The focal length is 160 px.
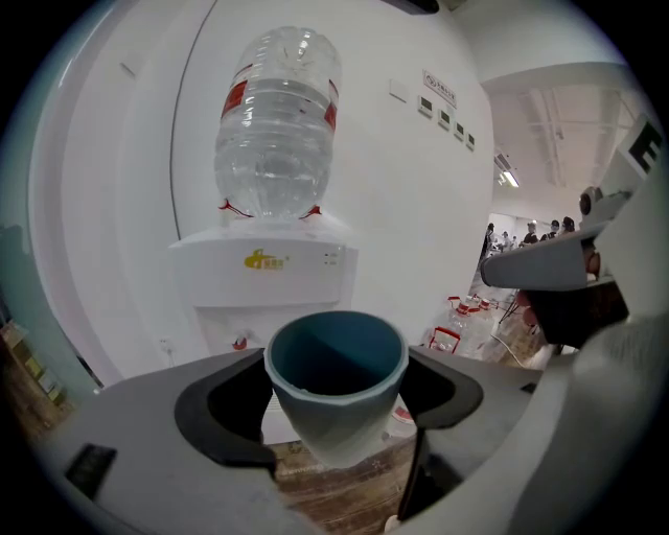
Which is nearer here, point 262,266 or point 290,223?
point 262,266

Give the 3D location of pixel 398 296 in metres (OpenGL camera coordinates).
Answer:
(0.317, -0.142, -0.754)

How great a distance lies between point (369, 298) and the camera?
68.9cm

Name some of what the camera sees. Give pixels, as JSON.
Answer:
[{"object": "blue-grey cup", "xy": [337, 389]}, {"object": "white water dispenser", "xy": [261, 273]}]

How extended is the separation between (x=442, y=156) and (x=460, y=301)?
0.892m

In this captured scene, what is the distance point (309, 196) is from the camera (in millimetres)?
305

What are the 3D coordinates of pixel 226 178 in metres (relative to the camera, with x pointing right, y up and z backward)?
(-0.192, 0.158, -0.222)

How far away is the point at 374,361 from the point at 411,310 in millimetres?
861

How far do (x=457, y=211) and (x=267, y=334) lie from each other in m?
1.035

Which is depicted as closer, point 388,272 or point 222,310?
point 222,310

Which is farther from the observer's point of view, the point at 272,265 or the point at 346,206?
the point at 346,206

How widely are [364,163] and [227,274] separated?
541 millimetres

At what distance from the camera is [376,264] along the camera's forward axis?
2.116ft

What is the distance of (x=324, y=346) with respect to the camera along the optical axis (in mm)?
101

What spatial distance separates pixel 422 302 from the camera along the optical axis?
0.846 metres

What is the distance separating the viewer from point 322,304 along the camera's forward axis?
0.284 meters

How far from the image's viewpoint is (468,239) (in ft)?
2.773

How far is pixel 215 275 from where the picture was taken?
19.5 centimetres
